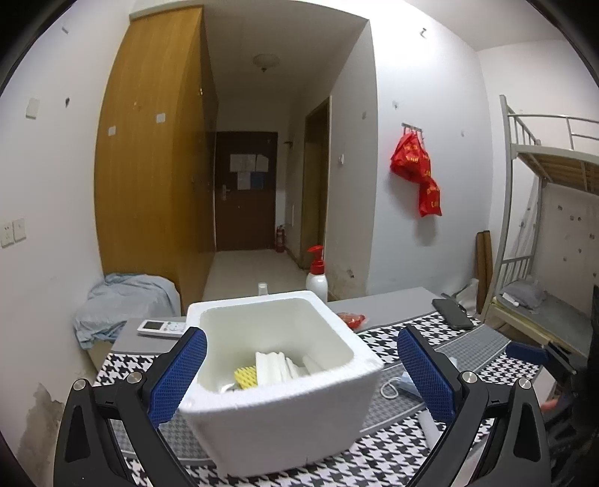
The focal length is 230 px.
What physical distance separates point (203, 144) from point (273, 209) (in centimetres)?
185.5

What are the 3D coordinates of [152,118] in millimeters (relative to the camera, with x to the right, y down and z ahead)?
(-890, -853, 973)

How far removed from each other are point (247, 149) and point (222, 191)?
824mm

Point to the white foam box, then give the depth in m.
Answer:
(277, 390), 0.154 m

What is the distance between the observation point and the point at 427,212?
1.469 metres

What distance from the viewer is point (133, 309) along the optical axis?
3.001 ft

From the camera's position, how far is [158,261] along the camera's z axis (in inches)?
49.29

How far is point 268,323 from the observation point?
0.305m

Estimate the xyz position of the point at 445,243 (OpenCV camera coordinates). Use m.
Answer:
(1.249, -0.150, 1.712)

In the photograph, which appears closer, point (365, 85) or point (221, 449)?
point (221, 449)

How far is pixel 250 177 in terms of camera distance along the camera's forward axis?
3.614m

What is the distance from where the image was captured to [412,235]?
5.180ft

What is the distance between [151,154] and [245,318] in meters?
1.315

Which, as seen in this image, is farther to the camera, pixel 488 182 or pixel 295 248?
pixel 295 248

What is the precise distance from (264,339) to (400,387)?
0.797 feet

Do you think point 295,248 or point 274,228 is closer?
point 295,248

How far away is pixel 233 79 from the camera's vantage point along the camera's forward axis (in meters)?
2.227

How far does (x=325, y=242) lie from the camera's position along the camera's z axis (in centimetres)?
230.3
